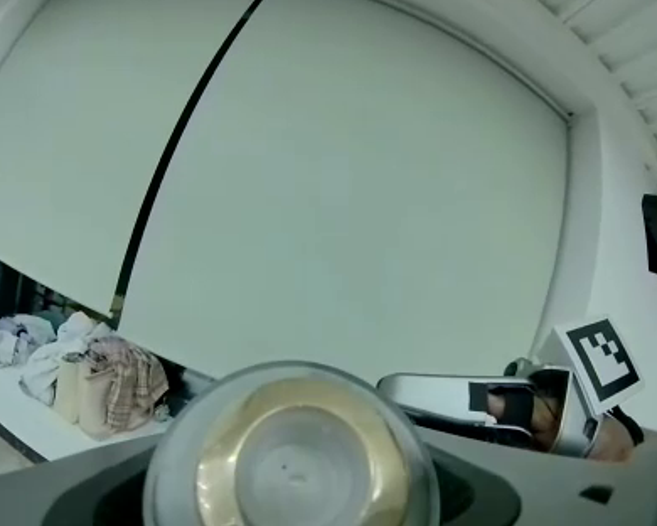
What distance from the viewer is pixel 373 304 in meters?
0.925

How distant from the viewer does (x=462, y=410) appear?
0.429 feet

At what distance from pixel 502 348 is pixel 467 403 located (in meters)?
1.175

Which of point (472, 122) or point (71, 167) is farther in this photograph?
point (472, 122)

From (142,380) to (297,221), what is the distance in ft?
2.597

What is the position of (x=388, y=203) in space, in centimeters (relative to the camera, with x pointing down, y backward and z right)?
(-22.5, -96.3, 22.4)

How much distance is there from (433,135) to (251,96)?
741 millimetres

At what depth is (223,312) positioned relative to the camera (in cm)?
83.4

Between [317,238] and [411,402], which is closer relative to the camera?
[411,402]

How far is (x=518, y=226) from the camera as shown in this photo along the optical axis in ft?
3.524

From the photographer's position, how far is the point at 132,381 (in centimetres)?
64.1

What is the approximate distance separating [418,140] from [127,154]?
3.788 ft

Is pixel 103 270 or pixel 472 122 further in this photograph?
pixel 472 122

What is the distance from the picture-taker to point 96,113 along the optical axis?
0.793m

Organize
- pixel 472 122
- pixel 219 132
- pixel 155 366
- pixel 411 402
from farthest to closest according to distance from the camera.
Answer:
pixel 472 122 > pixel 219 132 > pixel 155 366 > pixel 411 402

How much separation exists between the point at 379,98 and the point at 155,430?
1.616m

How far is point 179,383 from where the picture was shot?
1008 mm

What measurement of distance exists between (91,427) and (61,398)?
0.154 meters

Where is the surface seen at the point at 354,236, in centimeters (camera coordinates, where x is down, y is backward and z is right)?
(-9.5, -93.1, 9.4)

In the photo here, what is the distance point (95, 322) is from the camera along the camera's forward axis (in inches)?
29.32

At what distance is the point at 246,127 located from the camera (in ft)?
2.949

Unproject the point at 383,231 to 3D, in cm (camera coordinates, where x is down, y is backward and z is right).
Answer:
(-11.6, -95.1, 20.1)

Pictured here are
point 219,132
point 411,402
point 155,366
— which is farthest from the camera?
point 219,132
